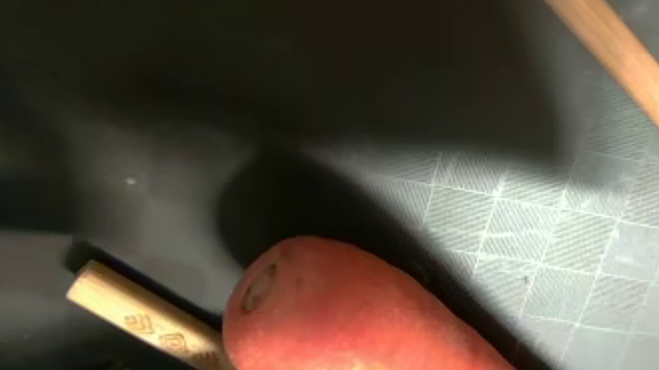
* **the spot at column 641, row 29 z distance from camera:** 4 inches
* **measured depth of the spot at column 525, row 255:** 5 inches
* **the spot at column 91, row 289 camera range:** 5 inches
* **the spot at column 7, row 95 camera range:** 5 inches
